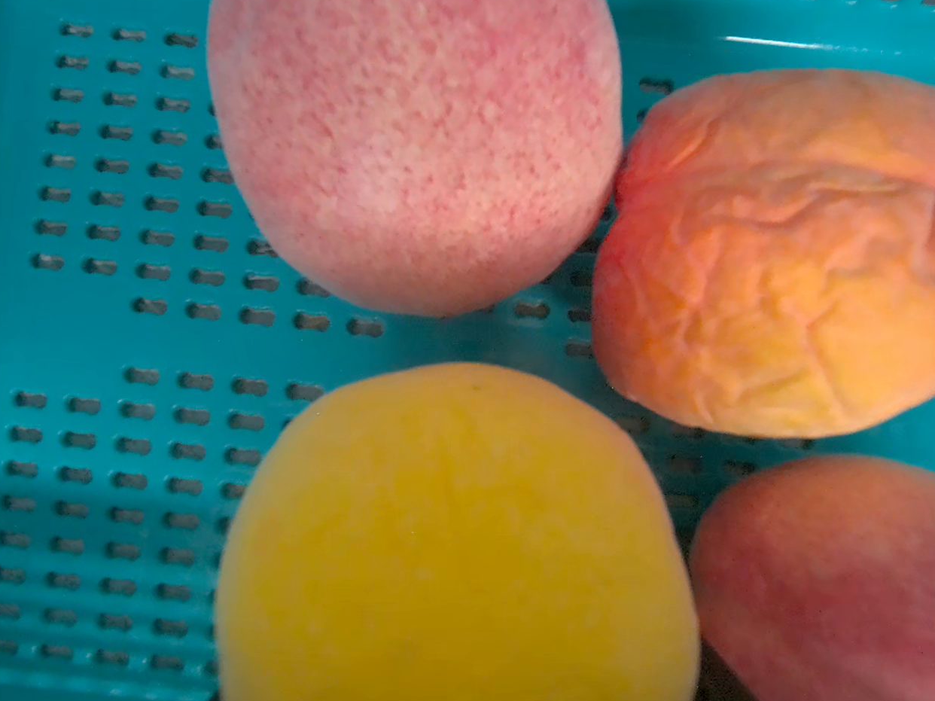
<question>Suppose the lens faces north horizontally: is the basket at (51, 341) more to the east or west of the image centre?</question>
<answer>West.</answer>
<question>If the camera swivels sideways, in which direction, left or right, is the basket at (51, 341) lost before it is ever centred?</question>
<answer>Right.</answer>
